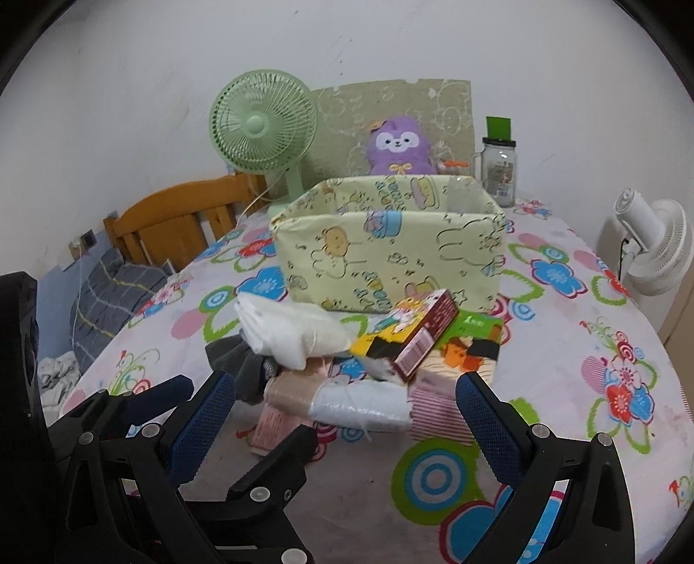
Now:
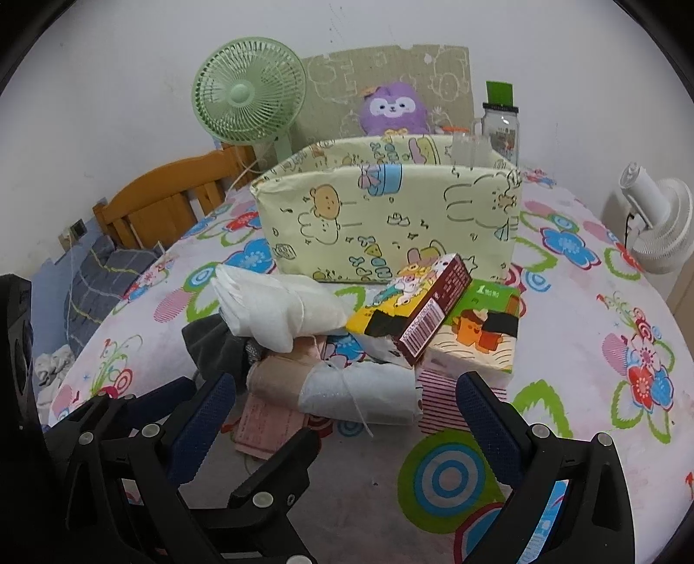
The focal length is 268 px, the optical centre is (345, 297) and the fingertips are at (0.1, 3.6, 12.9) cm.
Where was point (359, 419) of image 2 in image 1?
[360, 427]
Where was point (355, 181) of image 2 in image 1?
[361, 225]
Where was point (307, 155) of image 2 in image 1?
[318, 192]
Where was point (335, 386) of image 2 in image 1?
[341, 398]
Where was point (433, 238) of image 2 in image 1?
[427, 275]
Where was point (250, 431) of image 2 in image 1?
[264, 435]
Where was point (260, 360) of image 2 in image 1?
[275, 376]
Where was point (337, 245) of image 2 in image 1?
[344, 279]
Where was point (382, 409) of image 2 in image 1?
[380, 419]
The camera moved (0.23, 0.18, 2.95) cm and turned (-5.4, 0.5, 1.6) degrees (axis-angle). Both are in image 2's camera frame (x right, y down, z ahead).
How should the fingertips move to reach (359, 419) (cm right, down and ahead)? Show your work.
In image 1: (360, 427)
Lens distortion: too large to triangulate
Estimated depth ≈ 12.4 cm
Right of the camera ≈ 0.7 cm
Down from the camera ≈ 6.1 cm
Offset = (right, down, depth) - fingertips = (0.7, 6.1, 12.4) - (0.1, 3.6, 12.9) = (0.6, 2.5, -0.5) cm
Would closing now pinch that exact spot? no
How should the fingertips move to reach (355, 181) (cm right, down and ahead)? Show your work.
In image 1: (361, 225)
Lens distortion: too large to triangulate
Estimated depth ≈ 16.0 cm
Right of the camera ≈ 0.7 cm
Down from the camera ≈ -7.4 cm
Offset = (right, down, depth) - fingertips = (0.7, -7.4, 16.0) - (0.1, 3.6, 12.9) = (0.6, -11.0, 3.1) cm
Would closing now pinch that exact spot? no
